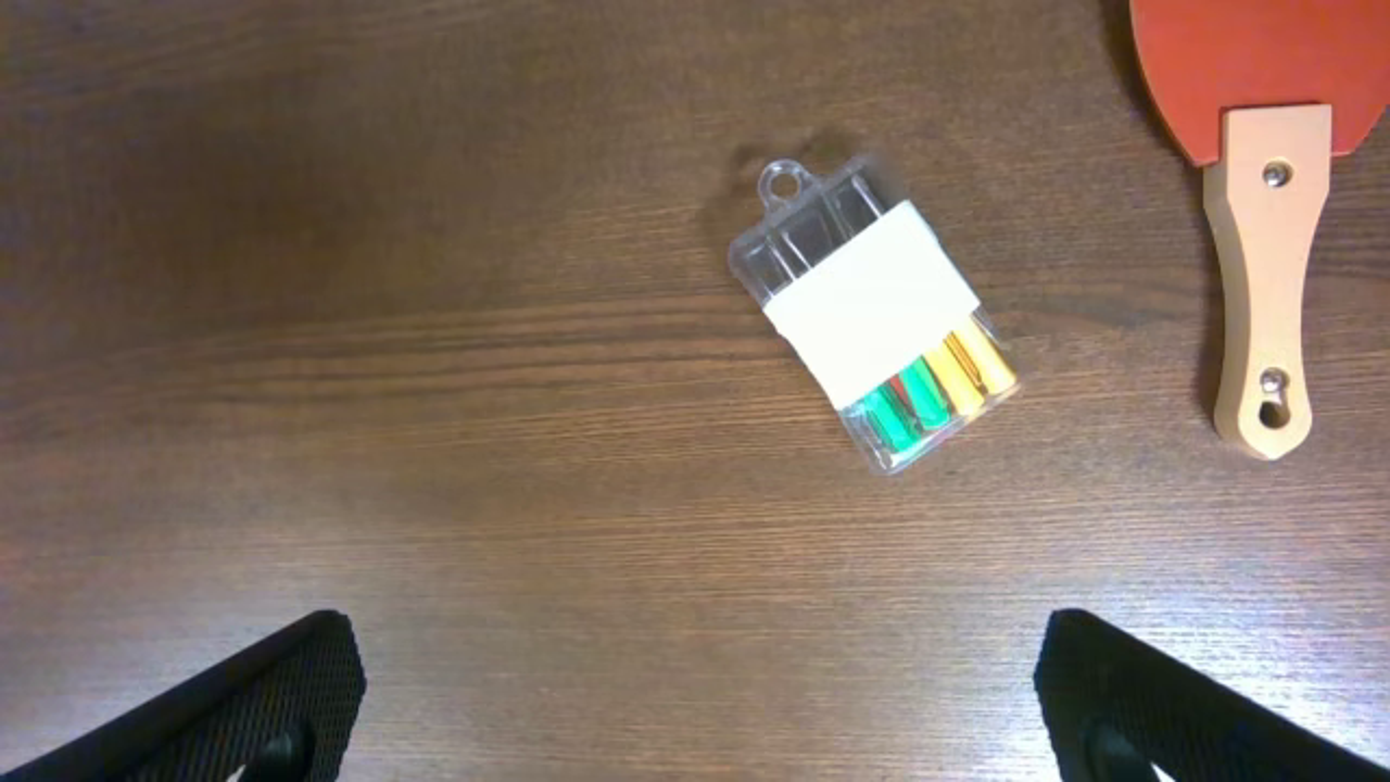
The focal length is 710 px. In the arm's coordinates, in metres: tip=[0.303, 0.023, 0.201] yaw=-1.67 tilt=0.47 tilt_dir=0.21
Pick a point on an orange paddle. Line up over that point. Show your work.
Orange paddle: pixel (1245, 131)
Spot straight below the gripper: (765, 477)
Offset right in the image ~ 0.179 m
Offset up in the image ~ 0.135 m
Image right, in the arm's axes = (cos(yaw), sin(yaw)) = (cos(-1.67), sin(-1.67)) = (-0.099, -0.995)
Image up, in the arm's axes = (-sin(yaw), cos(yaw)) = (0.995, -0.099)
Move = offset right * image right + offset up * image up = 0.179 * (-0.099, -0.995) + 0.135 * (0.995, -0.099) = (0.117, -0.191) m
New position = tip + move = (0.303, 0.023) + (0.117, -0.191) = (0.420, -0.168) m
Distance to move = sqrt(0.117**2 + (-0.191)**2) = 0.224 m
Lined up to begin with (within 0.02 m)? 0.224 >= 0.02, so no
